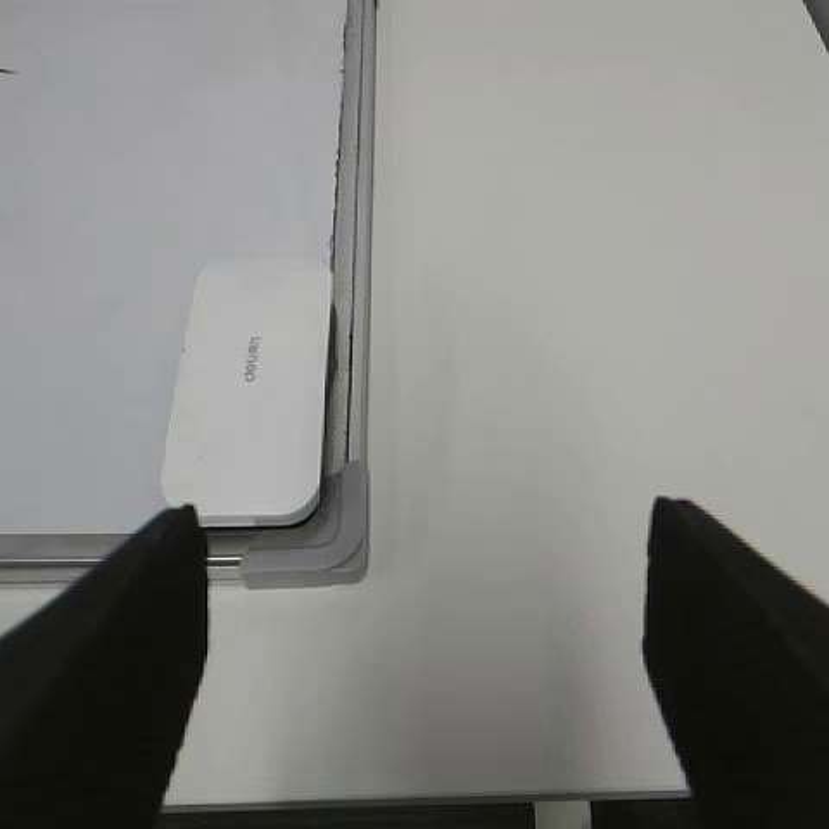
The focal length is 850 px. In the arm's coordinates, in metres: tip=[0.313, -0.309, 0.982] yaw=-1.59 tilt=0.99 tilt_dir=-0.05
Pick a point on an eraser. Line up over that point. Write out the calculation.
Eraser: pixel (247, 394)
Where the gripper would land: (393, 772)
Offset right in the image ≈ -0.060 m
Offset up in the image ≈ 0.136 m
Image right, in the arm's axes = (cos(yaw), sin(yaw)) = (cos(-1.59), sin(-1.59)) = (-0.019, -1.000)
Image up, in the arm's axes = (-sin(yaw), cos(yaw)) = (1.000, -0.019)
Move = offset right × image right + offset up × image up = -0.060 × (-0.019, -1.000) + 0.136 × (1.000, -0.019) = (0.137, 0.057) m
Goal = tip + move = (0.313, -0.309) + (0.137, 0.057) = (0.450, -0.252) m
Distance to move = √(0.137² + 0.057²) = 0.148 m
Lined up already (within 0.02 m)? 0.148 ≥ 0.02, so no
